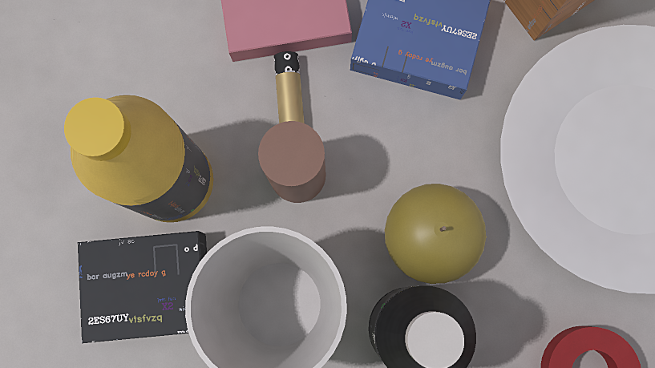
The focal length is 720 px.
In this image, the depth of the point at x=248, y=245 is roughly forty-four centimetres.
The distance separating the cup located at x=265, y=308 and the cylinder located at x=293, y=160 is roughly twelve centimetres.
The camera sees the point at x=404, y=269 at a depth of forty-eight centimetres.
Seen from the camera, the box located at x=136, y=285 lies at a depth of forty-nine centimetres.
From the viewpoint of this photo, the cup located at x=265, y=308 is fifty-one centimetres away.
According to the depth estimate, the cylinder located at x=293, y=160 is forty-five centimetres from the camera.
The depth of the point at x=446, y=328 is thirty-eight centimetres.
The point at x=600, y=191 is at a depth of fifty-two centimetres.
